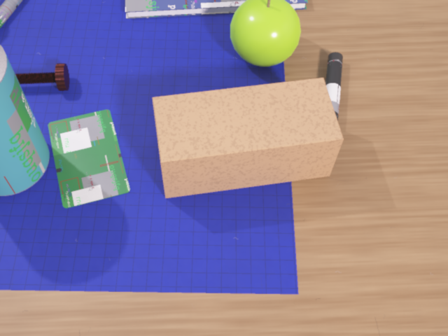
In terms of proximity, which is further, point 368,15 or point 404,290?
point 368,15

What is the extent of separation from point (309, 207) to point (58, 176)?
205mm

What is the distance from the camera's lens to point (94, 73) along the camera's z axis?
51.2 centimetres

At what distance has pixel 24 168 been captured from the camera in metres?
0.424

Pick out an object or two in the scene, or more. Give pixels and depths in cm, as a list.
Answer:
- box (246, 136): 41.2 cm
- bolt (48, 77): 48.9 cm

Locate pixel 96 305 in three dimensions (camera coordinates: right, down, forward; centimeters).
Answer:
(-9.2, 9.9, 40.4)

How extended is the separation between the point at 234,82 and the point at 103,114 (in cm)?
12.2

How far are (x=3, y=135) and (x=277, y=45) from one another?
0.769 ft

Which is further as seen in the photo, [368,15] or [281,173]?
[368,15]

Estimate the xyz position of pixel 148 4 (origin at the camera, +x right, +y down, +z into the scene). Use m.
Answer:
(-0.074, -0.160, 0.545)

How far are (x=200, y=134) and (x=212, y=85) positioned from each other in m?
0.109

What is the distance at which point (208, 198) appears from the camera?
0.450m

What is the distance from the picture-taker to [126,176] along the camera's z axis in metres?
0.457

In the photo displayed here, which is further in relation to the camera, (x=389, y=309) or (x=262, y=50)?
(x=262, y=50)

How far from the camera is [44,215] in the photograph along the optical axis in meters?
0.438

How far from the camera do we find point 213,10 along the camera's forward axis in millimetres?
551

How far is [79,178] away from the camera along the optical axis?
1.492ft

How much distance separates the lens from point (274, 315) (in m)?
0.403
